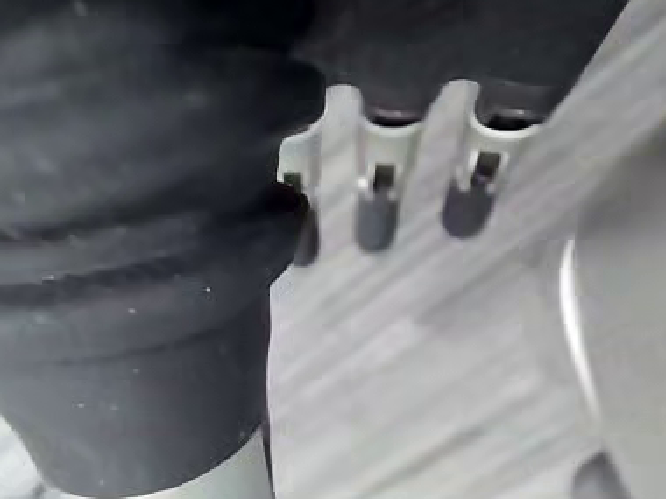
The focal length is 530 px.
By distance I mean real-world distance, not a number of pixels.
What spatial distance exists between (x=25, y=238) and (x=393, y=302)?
526 mm

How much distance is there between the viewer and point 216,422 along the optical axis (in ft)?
0.334

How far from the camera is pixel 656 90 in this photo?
1.665 feet

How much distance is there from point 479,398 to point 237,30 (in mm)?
526

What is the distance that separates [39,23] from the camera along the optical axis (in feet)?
0.222

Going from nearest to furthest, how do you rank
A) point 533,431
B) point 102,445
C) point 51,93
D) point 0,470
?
point 51,93 < point 102,445 < point 533,431 < point 0,470

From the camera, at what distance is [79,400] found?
0.073 m

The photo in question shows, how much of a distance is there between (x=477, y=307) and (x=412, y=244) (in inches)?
3.77

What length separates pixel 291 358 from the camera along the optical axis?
2.000ft

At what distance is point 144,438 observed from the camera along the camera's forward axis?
0.085 m

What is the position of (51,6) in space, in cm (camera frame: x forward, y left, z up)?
(6.9, 3.4, 2.9)

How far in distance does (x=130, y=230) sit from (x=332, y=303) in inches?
21.24

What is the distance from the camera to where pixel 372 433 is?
0.569 m

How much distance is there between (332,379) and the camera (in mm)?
590

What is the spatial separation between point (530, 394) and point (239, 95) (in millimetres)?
525

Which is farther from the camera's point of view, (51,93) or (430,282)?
(430,282)

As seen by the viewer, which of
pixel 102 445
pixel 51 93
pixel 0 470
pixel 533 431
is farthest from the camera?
pixel 0 470

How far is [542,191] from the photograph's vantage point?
0.534 meters

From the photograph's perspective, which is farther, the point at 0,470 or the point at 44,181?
the point at 0,470

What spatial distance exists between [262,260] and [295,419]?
0.565 meters

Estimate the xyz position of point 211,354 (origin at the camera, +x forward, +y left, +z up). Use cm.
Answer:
(8.2, 1.9, -1.7)

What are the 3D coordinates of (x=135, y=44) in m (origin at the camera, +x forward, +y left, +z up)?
(0.066, 0.023, 0.024)
